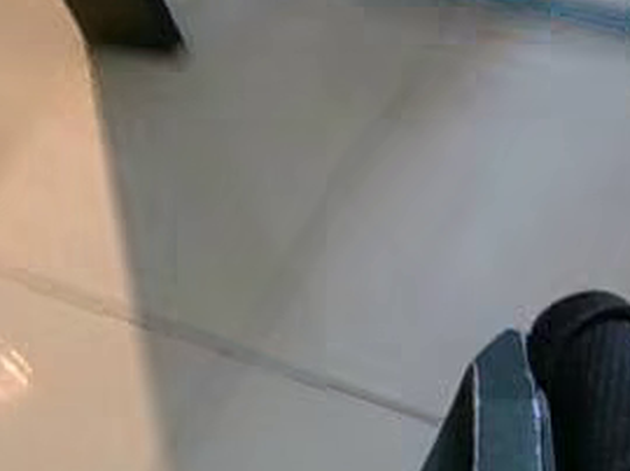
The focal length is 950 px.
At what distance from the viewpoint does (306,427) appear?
0.884m

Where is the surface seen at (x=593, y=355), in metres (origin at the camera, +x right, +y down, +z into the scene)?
(0.026, 0.011, 0.085)

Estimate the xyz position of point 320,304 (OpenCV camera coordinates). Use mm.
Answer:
(7, 67, 943)

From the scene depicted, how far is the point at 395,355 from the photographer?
2.946 ft

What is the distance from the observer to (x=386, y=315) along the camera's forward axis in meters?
0.921

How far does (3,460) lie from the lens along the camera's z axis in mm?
926

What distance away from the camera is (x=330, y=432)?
0.877 m

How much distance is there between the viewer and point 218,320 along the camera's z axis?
37.67 inches

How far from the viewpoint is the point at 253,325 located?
0.946m

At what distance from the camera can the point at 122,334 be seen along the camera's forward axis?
969 mm

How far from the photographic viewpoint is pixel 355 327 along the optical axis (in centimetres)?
92.1
